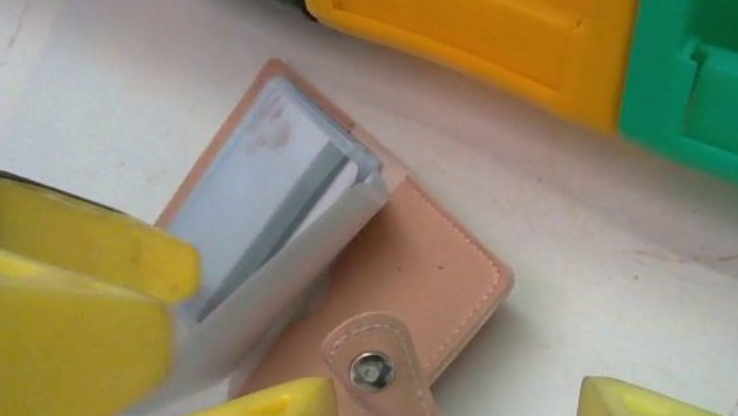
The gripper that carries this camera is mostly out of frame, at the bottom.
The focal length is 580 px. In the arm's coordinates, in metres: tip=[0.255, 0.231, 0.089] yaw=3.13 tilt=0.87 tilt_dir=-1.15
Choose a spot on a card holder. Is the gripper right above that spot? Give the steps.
Card holder: at (408, 289)
Where the gripper would land: (580, 398)
Offset right in the picture ≈ -0.045 m
Offset up in the picture ≈ 0.029 m
Picture right, in the arm's axes = (cos(yaw), sin(yaw)) = (cos(3.13), sin(3.13)) = (-1.000, 0.012)
Picture up, in the arm's axes = (-sin(yaw), cos(yaw)) = (-0.012, -1.000)
Move = offset right × picture right + offset up × picture up = -0.045 × (-1.000, 0.012) + 0.029 × (-0.012, -1.000) = (0.045, -0.030) m
Target = tip + move = (0.255, 0.231) + (0.045, -0.030) = (0.300, 0.201) m
Length of the move = √(0.045² + (-0.030)²) = 0.054 m
Lined up (within 0.02 m)? 0.054 ≥ 0.02, so no
